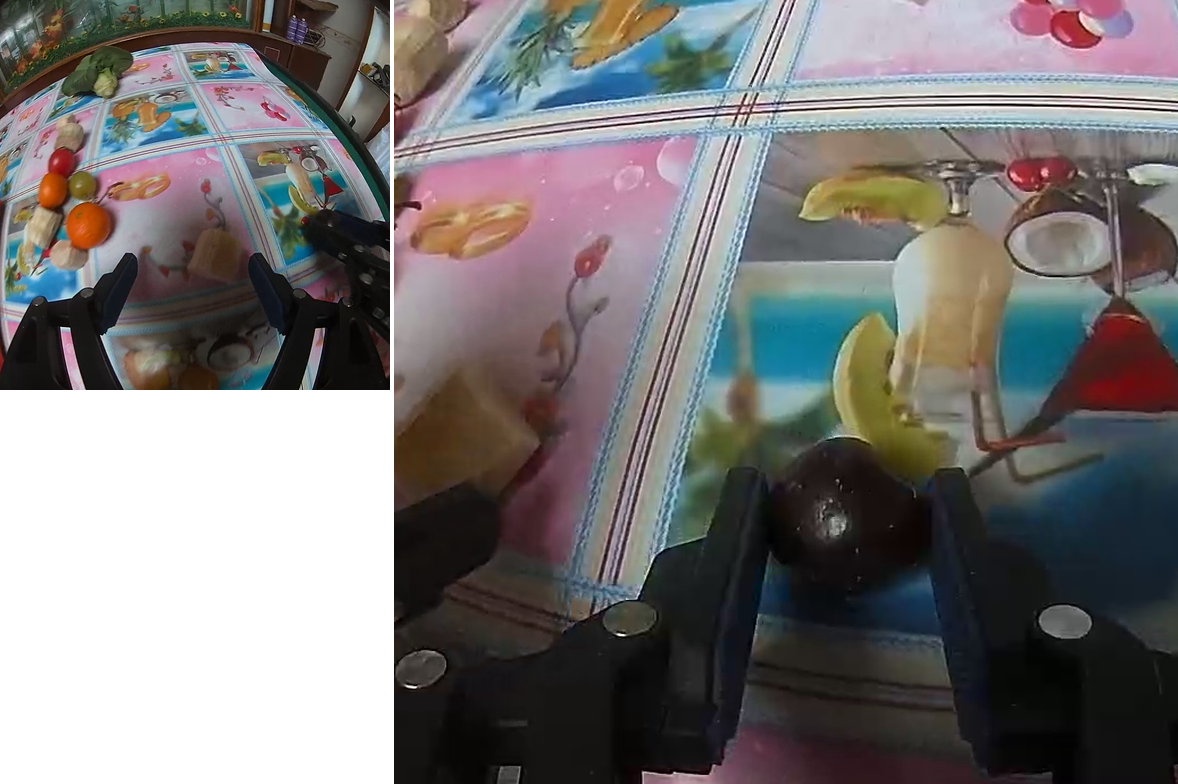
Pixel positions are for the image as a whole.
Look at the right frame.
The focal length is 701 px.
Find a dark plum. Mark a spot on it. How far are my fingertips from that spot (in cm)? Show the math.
Where the fingertips would meet: pixel (843, 498), depth ≈ 12.9 cm
Dark plum: pixel (846, 528), depth ≈ 10.5 cm
Forward = object depth - fingertip depth = 10.5 - 12.9 = -2.4 cm
Right of the fingertips ≈ 0.0 cm
Down from the fingertips ≈ -0.2 cm
Total distance = √(forward² + right² + down²) = √((-2.4)² + 0.0² + (-0.2)²) = 2.4 cm
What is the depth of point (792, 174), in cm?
18.1
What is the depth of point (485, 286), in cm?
18.4
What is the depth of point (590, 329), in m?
0.17
